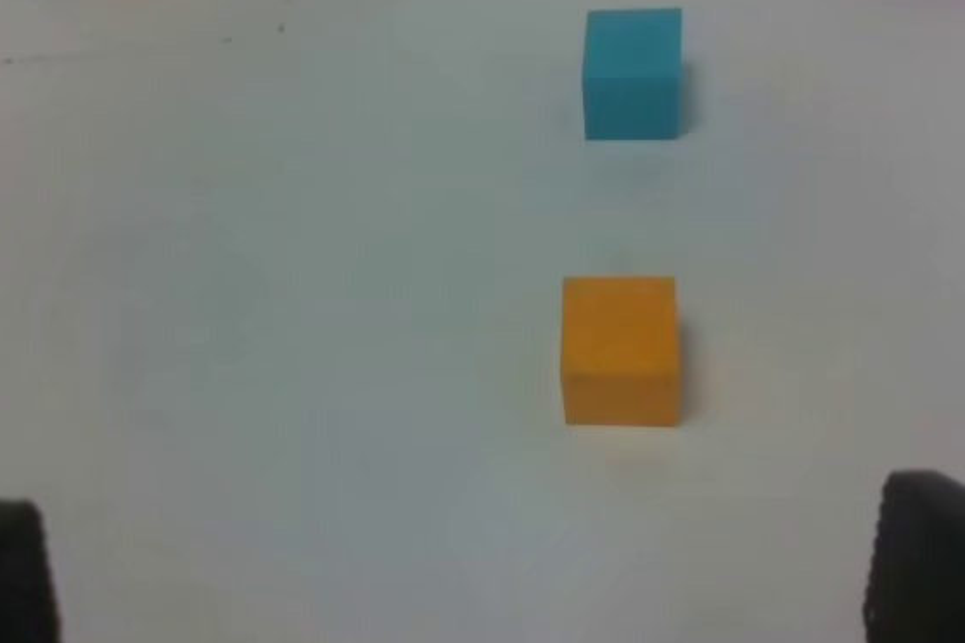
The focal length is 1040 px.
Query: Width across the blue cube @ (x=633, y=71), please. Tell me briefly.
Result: Something like 1.6 inches.
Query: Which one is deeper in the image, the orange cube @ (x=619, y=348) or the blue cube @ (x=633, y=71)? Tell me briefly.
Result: The blue cube is deeper.
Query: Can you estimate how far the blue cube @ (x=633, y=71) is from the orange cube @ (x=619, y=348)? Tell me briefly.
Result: It comes to 5.3 inches.
